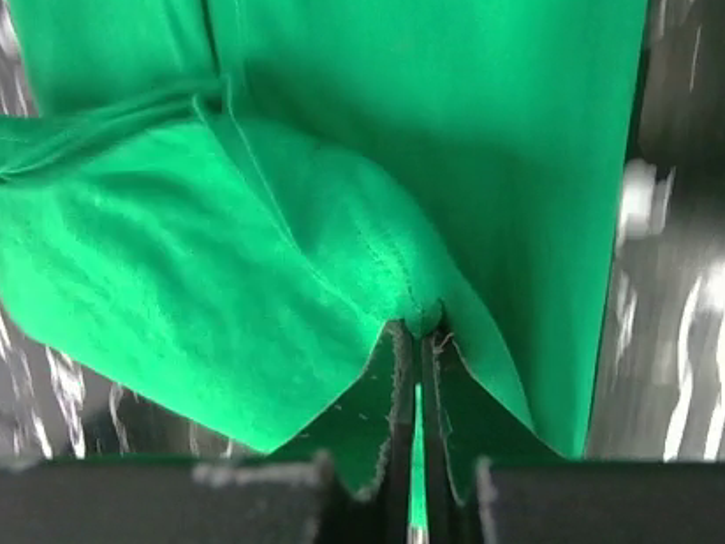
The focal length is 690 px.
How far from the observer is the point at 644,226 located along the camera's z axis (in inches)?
6.58

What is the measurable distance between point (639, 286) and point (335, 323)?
0.285ft

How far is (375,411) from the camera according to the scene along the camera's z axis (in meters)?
0.096

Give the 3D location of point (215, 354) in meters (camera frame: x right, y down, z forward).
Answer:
(-0.047, 0.027, 0.231)

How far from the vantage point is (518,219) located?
0.177m

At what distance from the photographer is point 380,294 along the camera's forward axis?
0.159 metres

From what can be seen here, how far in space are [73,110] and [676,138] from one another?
0.682 ft

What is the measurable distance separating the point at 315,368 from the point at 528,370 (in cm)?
6.5

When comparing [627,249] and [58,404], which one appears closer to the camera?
[627,249]

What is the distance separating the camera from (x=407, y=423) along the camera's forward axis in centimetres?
9.2

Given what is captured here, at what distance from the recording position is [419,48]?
176 millimetres

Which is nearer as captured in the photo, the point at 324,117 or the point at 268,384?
the point at 324,117

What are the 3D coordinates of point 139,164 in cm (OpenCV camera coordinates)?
(-7.3, -3.6, 23.4)

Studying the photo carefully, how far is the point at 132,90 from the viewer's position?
23.7 cm

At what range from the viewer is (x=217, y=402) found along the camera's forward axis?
0.793 feet

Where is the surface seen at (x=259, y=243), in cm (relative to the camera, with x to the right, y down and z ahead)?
(-3.1, -0.9, 21.2)

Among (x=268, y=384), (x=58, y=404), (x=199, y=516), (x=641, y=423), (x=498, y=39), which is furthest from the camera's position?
(x=58, y=404)

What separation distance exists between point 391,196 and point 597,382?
8.1 cm

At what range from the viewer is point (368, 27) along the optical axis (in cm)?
18.1

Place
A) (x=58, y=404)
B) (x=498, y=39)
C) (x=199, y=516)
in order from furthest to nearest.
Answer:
1. (x=58, y=404)
2. (x=498, y=39)
3. (x=199, y=516)

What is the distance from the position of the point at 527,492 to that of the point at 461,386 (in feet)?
0.239

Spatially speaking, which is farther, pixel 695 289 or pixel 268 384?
pixel 268 384

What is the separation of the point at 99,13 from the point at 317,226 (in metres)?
0.118
